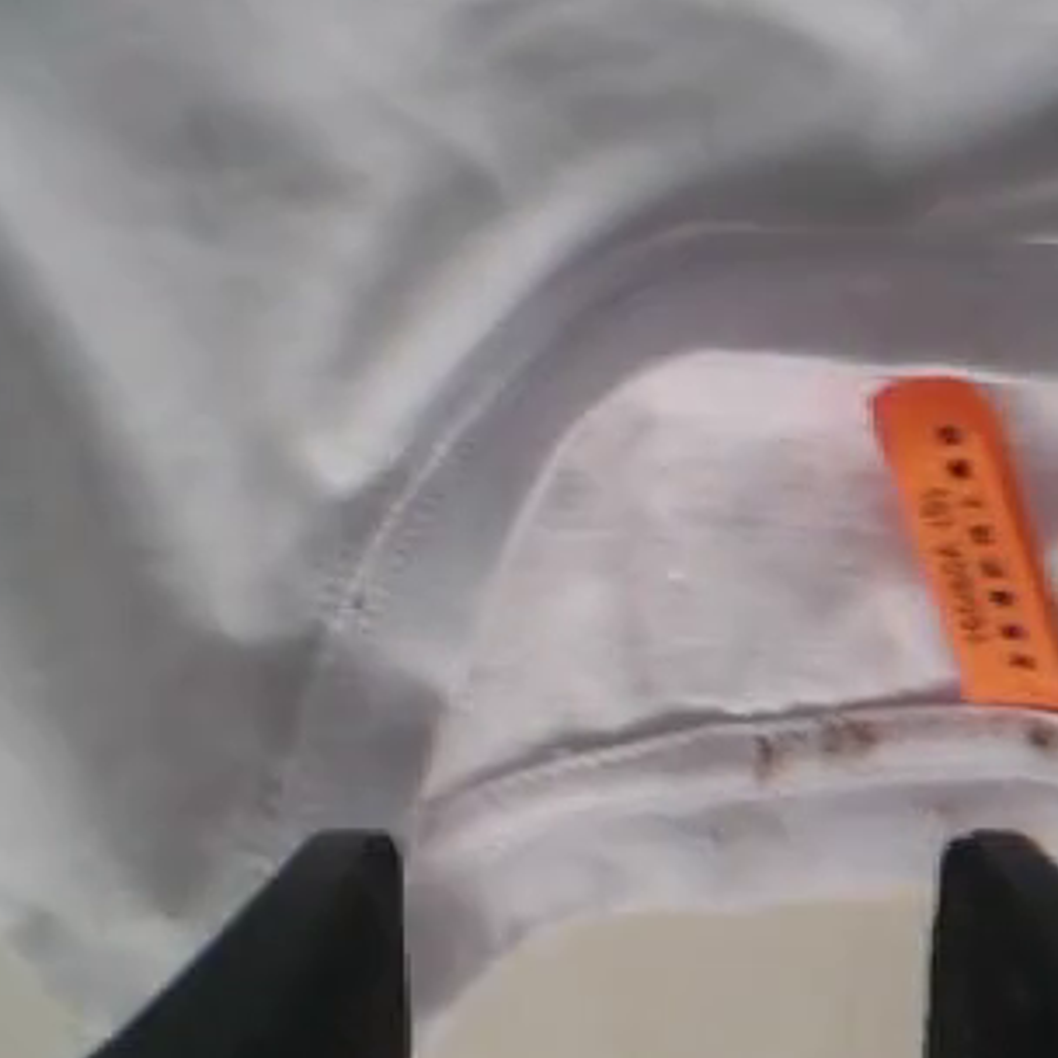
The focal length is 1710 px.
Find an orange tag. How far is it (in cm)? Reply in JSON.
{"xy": [941, 436], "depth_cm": 21.5}
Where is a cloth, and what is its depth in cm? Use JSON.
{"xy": [255, 238], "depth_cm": 21.1}
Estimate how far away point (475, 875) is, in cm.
23.7
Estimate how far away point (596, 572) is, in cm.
22.7
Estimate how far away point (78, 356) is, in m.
0.211
